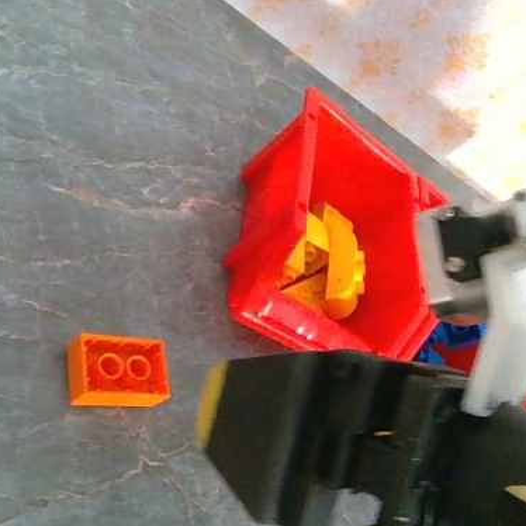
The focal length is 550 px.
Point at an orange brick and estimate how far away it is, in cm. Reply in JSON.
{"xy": [111, 369], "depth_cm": 28.3}
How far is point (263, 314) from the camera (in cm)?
33.8
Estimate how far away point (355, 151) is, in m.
0.42
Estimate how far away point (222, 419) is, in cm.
19.6
